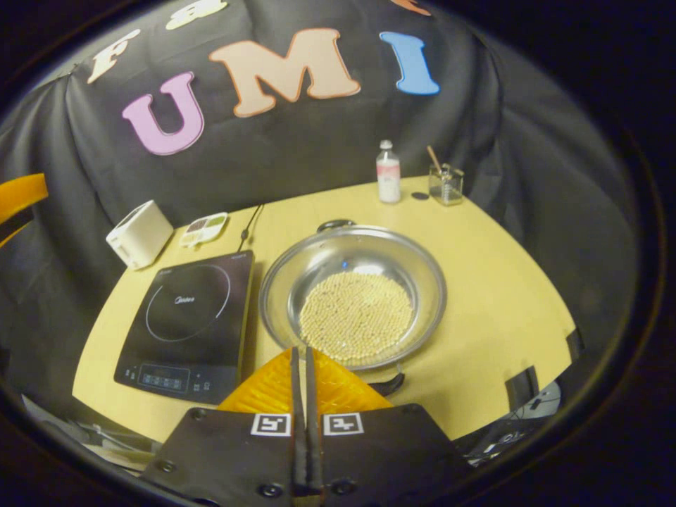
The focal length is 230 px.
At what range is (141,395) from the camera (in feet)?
0.652

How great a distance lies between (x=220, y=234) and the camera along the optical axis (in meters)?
0.609

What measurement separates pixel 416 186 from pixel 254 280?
0.585 m

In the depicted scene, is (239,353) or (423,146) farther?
(423,146)

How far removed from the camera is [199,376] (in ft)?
0.703

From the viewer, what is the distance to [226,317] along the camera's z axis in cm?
30.0

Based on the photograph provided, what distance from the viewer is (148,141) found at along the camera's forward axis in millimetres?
433

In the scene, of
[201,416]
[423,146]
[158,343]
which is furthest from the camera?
[423,146]

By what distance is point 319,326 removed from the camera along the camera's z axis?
0.328m

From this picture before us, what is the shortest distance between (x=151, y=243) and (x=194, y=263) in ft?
0.885

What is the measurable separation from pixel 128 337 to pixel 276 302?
0.998 ft

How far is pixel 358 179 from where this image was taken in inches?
28.14

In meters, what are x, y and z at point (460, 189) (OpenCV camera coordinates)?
(0.350, -0.199, 0.548)

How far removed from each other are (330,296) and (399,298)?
0.378 feet

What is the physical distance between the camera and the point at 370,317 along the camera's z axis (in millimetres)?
334

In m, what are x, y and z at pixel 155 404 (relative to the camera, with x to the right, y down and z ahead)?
(-0.278, 0.283, 0.192)

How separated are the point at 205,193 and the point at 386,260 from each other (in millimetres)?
608

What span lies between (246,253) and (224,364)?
257 millimetres

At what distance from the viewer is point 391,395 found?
9.19 inches

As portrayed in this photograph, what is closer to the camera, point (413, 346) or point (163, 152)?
point (413, 346)

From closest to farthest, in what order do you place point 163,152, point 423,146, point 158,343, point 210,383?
point 210,383 → point 158,343 → point 163,152 → point 423,146

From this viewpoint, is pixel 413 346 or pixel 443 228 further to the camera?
pixel 443 228

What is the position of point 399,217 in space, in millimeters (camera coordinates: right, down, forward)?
(158, -101, 555)
